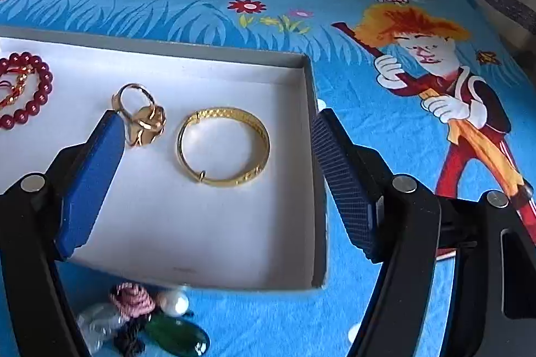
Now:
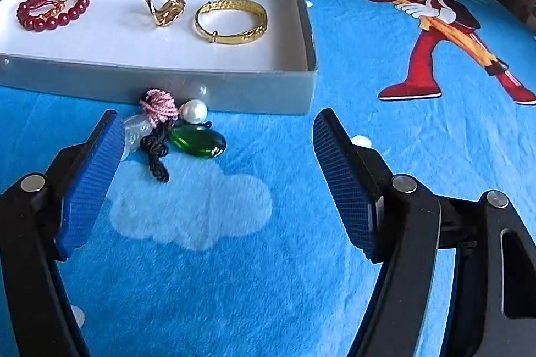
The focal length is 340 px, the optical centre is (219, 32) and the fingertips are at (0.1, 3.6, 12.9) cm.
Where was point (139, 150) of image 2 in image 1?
[112, 343]
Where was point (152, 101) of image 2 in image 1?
[122, 298]
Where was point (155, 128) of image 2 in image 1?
[128, 323]
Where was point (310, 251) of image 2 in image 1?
out of view
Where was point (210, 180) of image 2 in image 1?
out of view
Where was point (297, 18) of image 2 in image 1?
[308, 151]
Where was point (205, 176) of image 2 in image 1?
out of view
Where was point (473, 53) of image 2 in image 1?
[501, 176]
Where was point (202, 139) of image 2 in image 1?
[182, 334]
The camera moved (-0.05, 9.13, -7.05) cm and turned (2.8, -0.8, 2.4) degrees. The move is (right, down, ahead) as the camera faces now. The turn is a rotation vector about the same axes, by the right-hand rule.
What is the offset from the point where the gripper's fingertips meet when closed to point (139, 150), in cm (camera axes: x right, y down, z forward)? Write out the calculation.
In image 1: (112, 343)
Lens distortion: too large to triangulate
Estimated depth ≈ 17.1 cm
Right of the camera ≈ -4.3 cm
Down from the camera ≈ 6.3 cm
From the fingertips = (right, down, depth) - fingertips = (-4.3, 6.3, 17.1) - (0.1, 3.6, 12.9) = (-4.4, 2.7, 4.2) cm
If I closed now, would that point be between the fingertips? no
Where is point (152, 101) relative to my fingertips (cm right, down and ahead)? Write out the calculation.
In image 1: (122, 298)
Lens distortion: too large to triangulate
Estimated depth ≈ 18.1 cm
Right of the camera ≈ -3.7 cm
Down from the camera ≈ 3.8 cm
From the fingertips = (right, down, depth) - fingertips = (-3.7, 3.8, 18.1) - (0.1, 3.6, 12.9) = (-3.8, 0.2, 5.2) cm
If I closed now, would that point be between the fingertips? no
